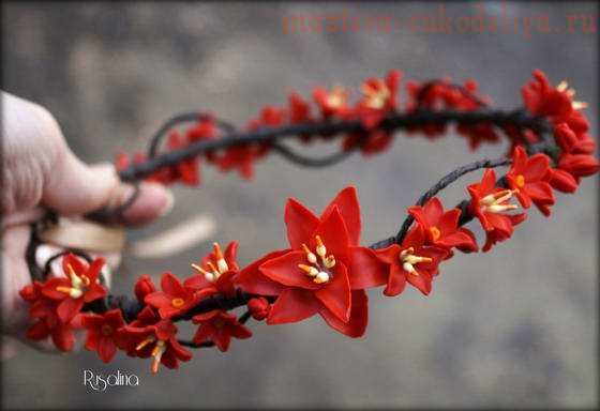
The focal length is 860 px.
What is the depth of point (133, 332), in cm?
27.0
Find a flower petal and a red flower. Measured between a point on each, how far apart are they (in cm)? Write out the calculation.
Flower petal: pixel (336, 293), depth ≈ 25.2 cm
Red flower: pixel (319, 268), depth ≈ 25.5 cm
Gap in the image plane ≈ 0.9 cm
Depth gap = 25.5 - 25.2 = 0.3 cm
Straight-line distance = √(gap in the image plane² + depth gap²) = √(0.9² + 0.3²) = 0.9 cm
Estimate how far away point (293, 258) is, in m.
0.254
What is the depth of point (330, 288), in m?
0.253
